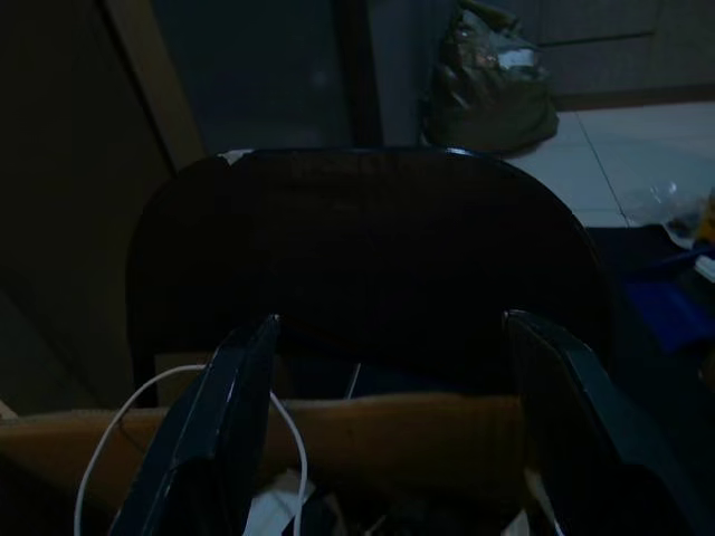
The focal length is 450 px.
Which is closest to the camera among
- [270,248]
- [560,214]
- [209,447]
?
[209,447]

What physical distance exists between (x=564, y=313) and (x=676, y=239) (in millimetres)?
1186

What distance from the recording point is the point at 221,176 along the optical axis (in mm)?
345

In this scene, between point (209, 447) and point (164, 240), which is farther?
point (164, 240)

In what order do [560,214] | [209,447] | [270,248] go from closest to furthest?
[209,447], [560,214], [270,248]

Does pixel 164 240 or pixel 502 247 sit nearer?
pixel 502 247

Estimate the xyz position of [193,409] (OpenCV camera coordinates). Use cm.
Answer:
(-2.7, 2.4, 7.5)

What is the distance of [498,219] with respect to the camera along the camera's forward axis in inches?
11.32

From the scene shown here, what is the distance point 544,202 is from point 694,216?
4.201ft

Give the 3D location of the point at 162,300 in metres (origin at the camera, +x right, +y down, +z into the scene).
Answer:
(-0.168, 0.032, 0.390)

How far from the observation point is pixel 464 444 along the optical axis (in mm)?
321

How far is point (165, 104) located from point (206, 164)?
0.639 feet

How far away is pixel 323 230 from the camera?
326mm

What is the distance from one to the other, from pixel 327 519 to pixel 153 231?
10.25 inches

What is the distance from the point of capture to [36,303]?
2.710 ft

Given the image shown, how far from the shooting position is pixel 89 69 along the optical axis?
487mm

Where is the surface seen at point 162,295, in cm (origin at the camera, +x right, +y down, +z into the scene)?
(-16.7, 2.7, 38.8)

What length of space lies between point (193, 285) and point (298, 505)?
18.7cm

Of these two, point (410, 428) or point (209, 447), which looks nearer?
point (209, 447)

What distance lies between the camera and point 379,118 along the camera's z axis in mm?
1205

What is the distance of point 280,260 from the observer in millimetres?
343

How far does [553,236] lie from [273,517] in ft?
0.87

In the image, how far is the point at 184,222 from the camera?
365mm
